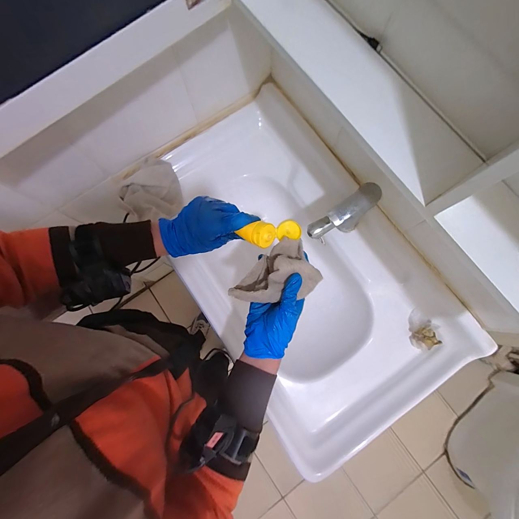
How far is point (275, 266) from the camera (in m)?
0.356
